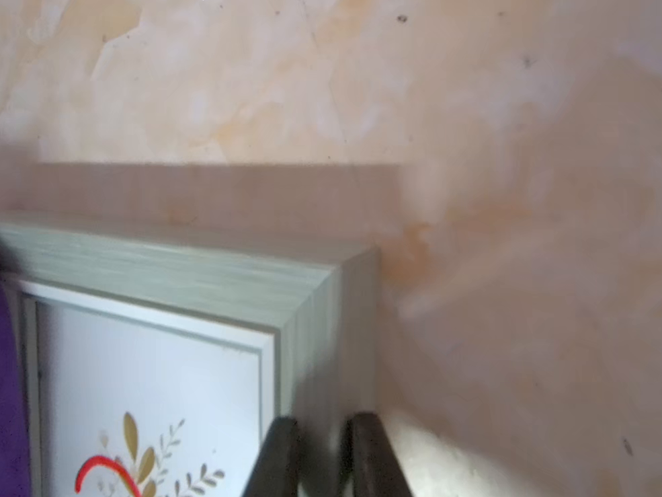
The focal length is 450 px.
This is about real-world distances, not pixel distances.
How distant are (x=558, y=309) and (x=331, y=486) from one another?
0.057 m

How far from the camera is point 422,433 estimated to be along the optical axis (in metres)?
0.109

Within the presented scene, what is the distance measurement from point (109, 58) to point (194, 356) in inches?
3.65

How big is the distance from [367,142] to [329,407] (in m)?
0.056

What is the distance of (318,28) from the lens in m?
0.108

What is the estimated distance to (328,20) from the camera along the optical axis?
0.351 feet

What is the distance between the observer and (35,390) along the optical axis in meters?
0.157

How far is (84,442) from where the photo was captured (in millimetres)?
152

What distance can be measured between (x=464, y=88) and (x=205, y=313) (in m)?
0.078

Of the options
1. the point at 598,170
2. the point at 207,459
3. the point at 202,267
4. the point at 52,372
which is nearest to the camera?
the point at 598,170

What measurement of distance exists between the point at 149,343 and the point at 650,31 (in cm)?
13.7

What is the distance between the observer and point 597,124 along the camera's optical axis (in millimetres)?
87

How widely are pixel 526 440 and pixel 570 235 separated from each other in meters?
0.041

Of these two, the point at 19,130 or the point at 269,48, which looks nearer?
the point at 269,48

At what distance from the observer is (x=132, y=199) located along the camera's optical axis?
142 mm

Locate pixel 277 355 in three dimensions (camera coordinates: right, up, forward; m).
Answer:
(-0.012, -0.022, 0.103)

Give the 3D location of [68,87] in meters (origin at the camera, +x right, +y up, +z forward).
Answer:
(-0.092, 0.053, 0.150)

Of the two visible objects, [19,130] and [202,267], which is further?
[19,130]

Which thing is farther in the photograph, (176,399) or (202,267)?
(176,399)

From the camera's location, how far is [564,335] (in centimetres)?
9.4

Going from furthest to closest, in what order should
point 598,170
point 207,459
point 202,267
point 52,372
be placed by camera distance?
point 52,372 → point 207,459 → point 202,267 → point 598,170

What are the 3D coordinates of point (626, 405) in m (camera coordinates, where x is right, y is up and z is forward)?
(0.056, -0.027, 0.091)

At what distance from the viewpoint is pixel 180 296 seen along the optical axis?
0.379 feet
